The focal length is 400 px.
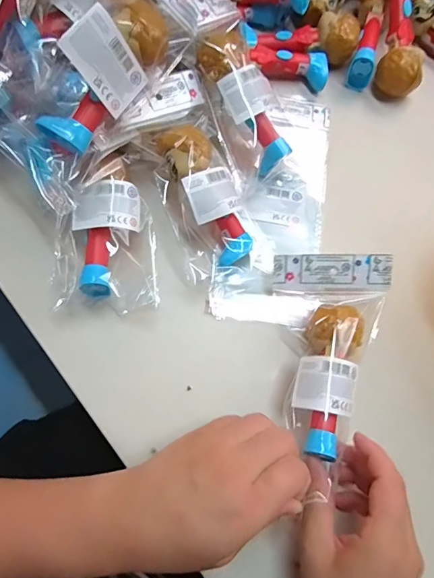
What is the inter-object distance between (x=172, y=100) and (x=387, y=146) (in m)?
0.244

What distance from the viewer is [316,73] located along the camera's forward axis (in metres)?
0.410

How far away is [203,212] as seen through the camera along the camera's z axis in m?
0.327

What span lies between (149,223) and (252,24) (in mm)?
271

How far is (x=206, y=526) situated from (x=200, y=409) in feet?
0.364

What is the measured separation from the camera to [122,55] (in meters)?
0.281

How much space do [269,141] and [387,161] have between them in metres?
0.157

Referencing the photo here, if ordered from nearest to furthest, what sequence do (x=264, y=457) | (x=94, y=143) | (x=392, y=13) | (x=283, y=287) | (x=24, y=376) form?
(x=264, y=457), (x=94, y=143), (x=283, y=287), (x=392, y=13), (x=24, y=376)

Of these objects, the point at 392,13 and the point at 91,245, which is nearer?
the point at 91,245

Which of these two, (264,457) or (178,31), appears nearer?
(264,457)

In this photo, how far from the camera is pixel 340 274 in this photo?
0.339 m

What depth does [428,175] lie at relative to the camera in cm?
42.5

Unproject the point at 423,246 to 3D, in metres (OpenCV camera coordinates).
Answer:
(0.215, -0.045, 0.414)

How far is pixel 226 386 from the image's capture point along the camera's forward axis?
0.338m

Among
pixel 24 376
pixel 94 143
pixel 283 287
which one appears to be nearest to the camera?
pixel 94 143

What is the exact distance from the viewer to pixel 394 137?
43.5 centimetres

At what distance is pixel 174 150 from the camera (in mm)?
327

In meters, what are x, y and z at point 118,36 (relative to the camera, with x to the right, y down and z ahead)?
(-0.068, -0.174, 0.274)

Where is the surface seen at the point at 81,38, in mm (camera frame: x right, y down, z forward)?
(-89, -163, 259)

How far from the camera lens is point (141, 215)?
335mm

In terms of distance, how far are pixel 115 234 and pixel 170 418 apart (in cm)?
15.5
